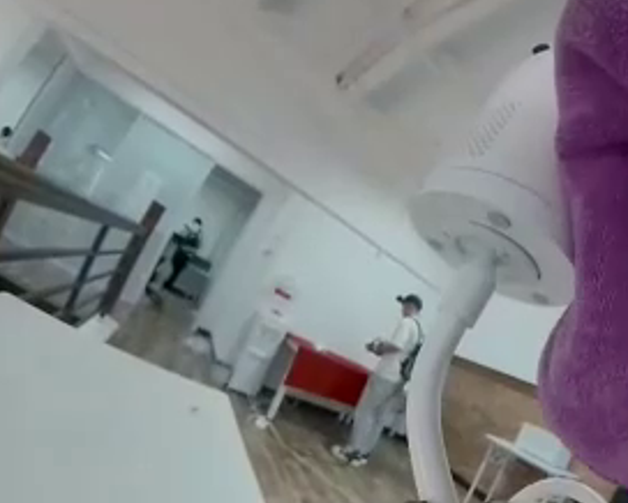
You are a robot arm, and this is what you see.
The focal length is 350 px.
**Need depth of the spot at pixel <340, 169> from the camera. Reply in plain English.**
Depth: 4.38 m.

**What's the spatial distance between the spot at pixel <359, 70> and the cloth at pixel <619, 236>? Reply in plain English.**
Around 4.22 m.

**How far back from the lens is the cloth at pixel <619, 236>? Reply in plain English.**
I'd say 0.08 m.

